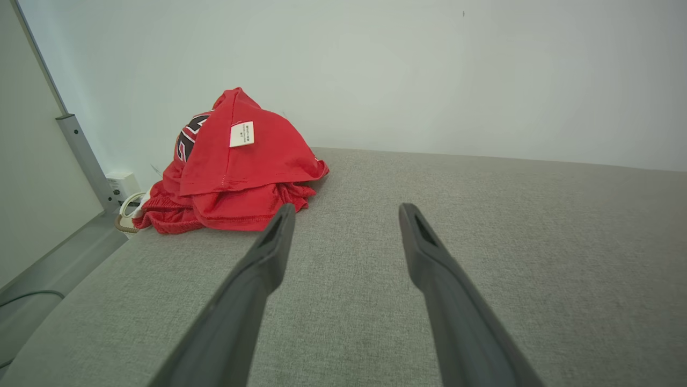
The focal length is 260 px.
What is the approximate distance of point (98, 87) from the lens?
27.54 inches

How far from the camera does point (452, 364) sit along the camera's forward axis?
0.06m

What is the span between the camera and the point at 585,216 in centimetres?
29.2

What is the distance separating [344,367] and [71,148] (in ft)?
3.05

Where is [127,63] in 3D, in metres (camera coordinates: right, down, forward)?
(-0.568, -0.373, 0.655)

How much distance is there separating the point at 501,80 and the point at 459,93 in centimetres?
9.0

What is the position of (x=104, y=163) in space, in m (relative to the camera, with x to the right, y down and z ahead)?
(-0.768, -0.133, 0.804)

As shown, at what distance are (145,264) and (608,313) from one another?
0.43 meters

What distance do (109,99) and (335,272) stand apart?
2.928 ft

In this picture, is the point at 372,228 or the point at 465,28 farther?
the point at 465,28

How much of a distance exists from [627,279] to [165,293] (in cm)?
42.3

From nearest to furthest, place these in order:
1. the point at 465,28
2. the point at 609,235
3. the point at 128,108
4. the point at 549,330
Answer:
the point at 549,330 → the point at 609,235 → the point at 465,28 → the point at 128,108

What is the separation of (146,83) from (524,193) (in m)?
0.90

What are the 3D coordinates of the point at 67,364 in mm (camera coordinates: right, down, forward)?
(-221, 129, 192)

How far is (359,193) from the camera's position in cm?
34.6

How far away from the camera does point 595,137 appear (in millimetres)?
578

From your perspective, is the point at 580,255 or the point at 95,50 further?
the point at 95,50

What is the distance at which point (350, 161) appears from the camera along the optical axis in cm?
44.0

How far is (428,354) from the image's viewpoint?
0.601 ft

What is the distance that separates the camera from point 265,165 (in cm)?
30.8

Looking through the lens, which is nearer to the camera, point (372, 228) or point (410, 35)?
point (372, 228)

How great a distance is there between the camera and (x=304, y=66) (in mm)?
609

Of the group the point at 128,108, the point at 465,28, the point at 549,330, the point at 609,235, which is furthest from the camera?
the point at 128,108
